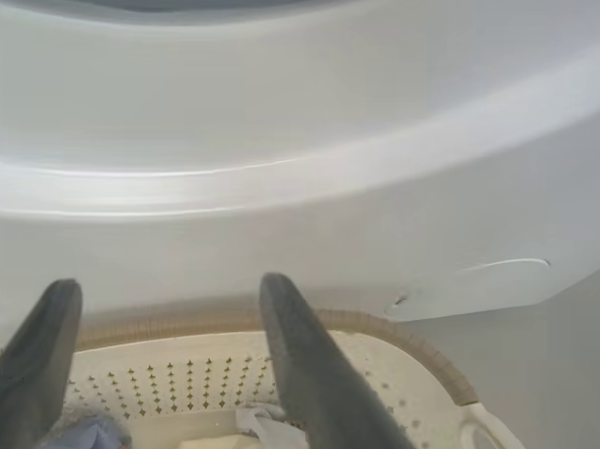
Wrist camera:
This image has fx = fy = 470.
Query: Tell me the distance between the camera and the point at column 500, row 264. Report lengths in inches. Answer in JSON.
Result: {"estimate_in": 13.8}
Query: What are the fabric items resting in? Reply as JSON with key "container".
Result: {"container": "laundry basket"}
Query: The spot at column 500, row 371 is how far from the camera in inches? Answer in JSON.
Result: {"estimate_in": 17.0}
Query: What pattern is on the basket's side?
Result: The basket's side has rows of small holes.
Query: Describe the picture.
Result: Two dark gripper fingers reach over a pale perforated basket holding some fabric, in front of a glossy light grey appliance-like surface with curved contours.
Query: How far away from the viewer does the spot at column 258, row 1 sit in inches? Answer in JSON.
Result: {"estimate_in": 5.4}
